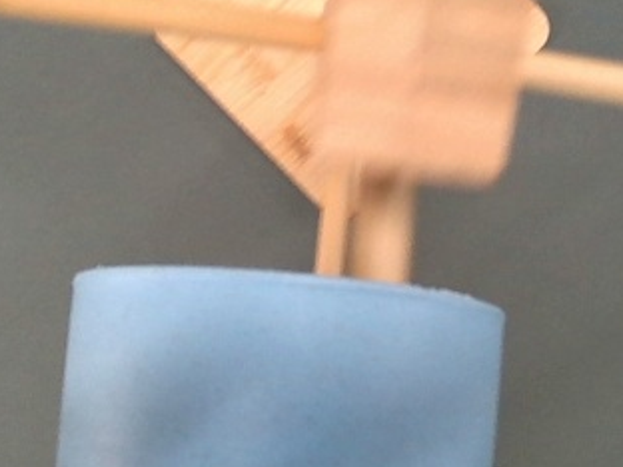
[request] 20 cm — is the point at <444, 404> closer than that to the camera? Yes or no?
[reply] yes
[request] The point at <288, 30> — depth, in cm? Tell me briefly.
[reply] 20.7 cm or so.
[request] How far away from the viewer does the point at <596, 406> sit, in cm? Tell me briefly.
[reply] Close to 49.1 cm.
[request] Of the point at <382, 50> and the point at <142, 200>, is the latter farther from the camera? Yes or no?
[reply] yes
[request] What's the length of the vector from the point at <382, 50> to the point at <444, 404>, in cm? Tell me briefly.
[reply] 5.2 cm or so.
